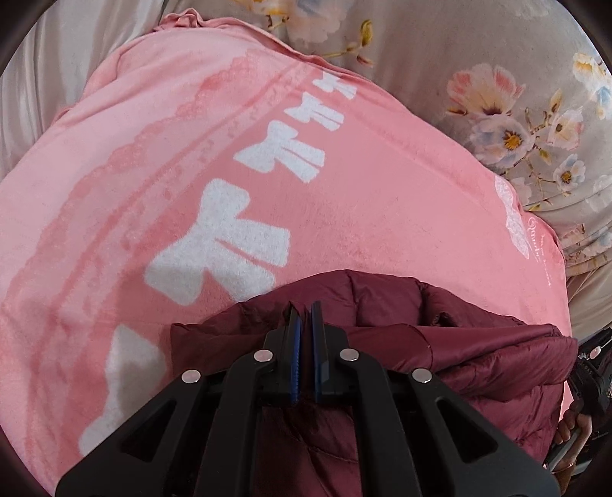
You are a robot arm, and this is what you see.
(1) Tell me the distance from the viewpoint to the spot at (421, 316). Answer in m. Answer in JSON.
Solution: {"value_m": 0.177}
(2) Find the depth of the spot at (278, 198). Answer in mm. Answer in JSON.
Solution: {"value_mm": 217}
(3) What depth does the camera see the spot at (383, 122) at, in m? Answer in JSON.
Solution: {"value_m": 0.418}
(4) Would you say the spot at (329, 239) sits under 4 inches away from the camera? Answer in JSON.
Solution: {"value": false}
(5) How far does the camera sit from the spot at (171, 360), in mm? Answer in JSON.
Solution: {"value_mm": 115}
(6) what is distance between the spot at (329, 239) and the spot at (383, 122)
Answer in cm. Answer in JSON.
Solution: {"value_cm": 35.5}
